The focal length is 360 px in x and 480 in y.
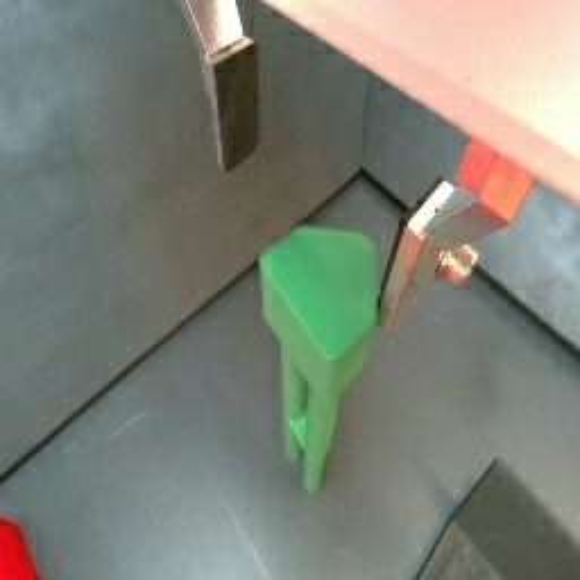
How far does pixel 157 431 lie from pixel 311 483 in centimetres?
11.2

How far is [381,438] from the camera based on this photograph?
0.249m

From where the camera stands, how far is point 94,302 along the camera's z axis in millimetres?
253

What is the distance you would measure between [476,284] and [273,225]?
184mm

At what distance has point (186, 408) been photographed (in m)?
0.260

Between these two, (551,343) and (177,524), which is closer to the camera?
(177,524)

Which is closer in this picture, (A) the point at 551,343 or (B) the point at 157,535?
(B) the point at 157,535

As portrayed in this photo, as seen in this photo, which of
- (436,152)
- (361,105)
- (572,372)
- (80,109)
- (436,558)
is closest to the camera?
(436,558)

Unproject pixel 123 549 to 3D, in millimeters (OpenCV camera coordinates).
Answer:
(-99, 120, 219)

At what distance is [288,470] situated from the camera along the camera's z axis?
240 mm

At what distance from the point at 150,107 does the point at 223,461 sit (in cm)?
20.1

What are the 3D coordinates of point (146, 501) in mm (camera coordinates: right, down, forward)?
(-90, 103, 231)

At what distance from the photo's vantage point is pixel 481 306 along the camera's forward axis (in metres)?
0.298

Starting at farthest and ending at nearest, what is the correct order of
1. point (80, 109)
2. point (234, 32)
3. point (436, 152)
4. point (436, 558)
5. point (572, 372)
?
point (436, 152) → point (572, 372) → point (80, 109) → point (436, 558) → point (234, 32)

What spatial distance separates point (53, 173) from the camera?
0.237m

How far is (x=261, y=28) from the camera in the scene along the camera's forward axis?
0.292 meters

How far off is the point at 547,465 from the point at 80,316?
0.332 metres

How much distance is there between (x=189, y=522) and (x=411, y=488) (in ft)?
0.479

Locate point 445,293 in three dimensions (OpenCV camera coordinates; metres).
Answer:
(0.140, 0.000, 0.306)

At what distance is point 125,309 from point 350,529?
19.4cm

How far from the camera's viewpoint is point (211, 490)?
234mm

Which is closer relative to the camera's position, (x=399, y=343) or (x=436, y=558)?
(x=436, y=558)

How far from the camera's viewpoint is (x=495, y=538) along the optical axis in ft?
0.675
